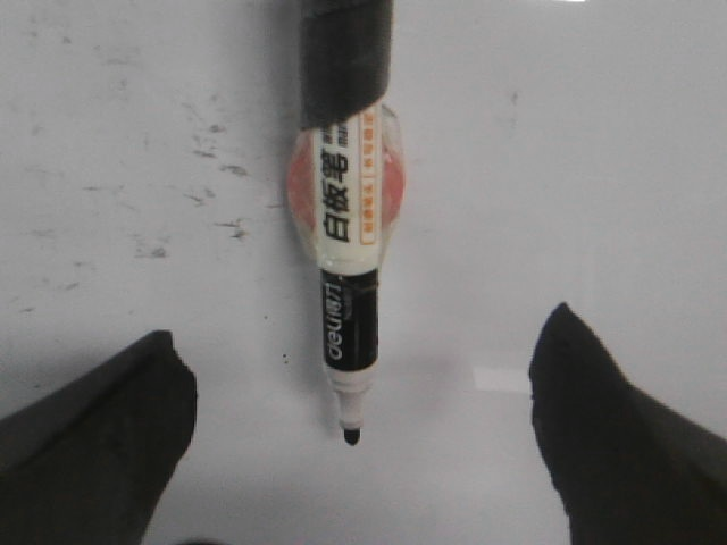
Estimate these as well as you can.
- spatial distance the board at (568,170) to the black sleeve at (344,57): 73 mm
- depth separation the black sleeve at (344,57) to the spot at (583,279): 51 mm
- depth of the whiteboard marker at (347,227): 127 mm
- distance from camera to the spot at (218,469): 182 mm
